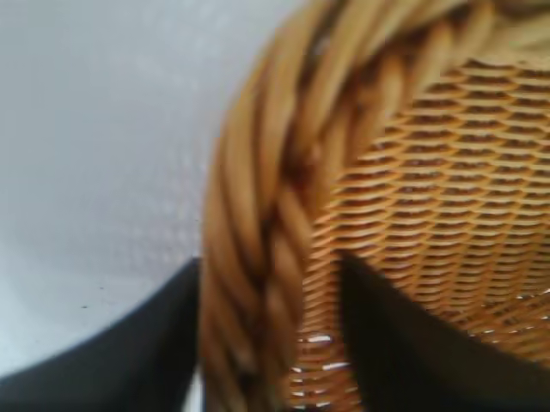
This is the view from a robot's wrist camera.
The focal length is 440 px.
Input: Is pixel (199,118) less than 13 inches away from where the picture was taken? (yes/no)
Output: yes
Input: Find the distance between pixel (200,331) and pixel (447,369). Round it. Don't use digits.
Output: two inches
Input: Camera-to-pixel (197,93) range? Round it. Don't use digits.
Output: five inches
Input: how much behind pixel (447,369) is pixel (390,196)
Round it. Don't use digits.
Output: four inches
